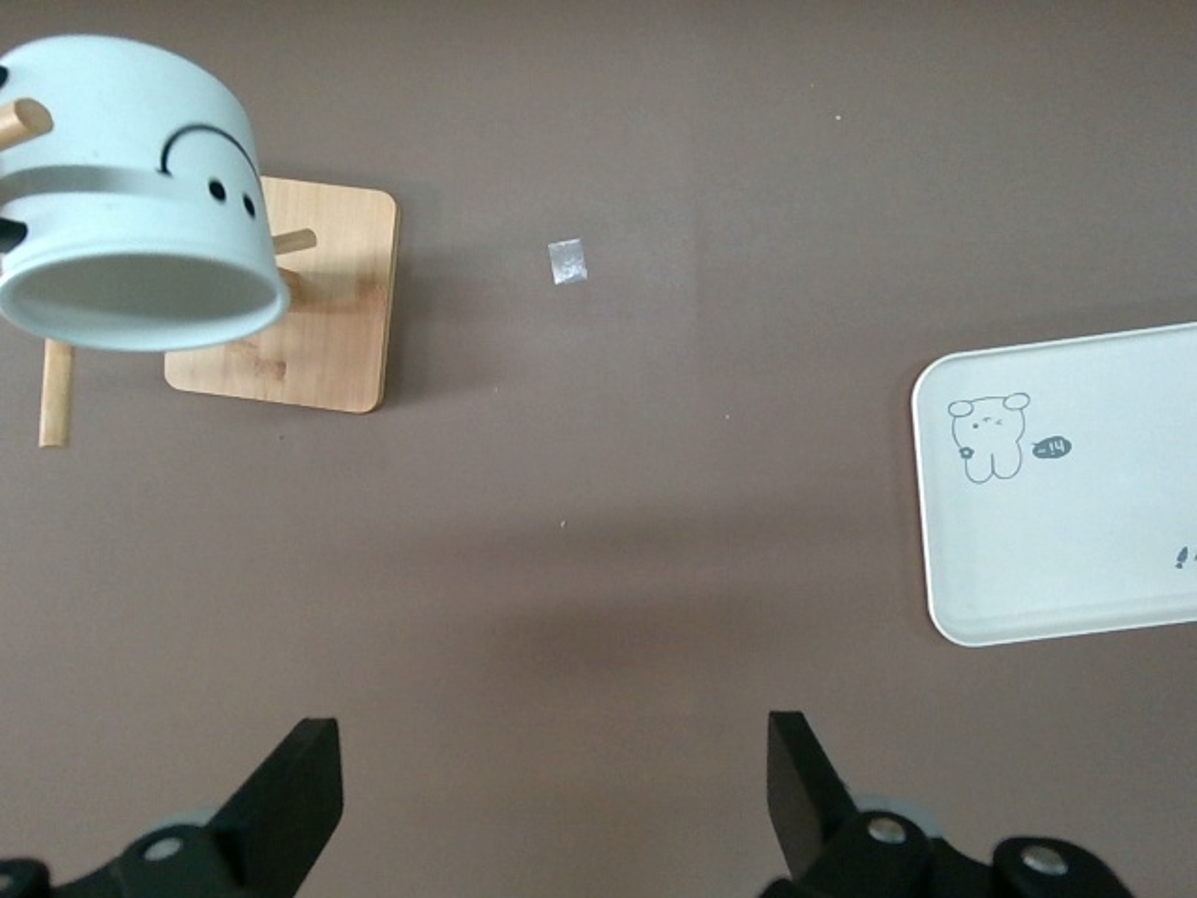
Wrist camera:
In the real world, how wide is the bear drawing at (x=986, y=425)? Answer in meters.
I'd say 0.05m.
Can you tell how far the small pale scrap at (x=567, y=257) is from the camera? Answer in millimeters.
Around 522mm.
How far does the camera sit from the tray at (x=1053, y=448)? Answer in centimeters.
Somewhere near 53cm.
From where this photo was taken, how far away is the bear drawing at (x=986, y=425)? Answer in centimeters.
Approximately 53cm.
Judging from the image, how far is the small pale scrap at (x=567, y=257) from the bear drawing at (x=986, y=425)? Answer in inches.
approx 13in
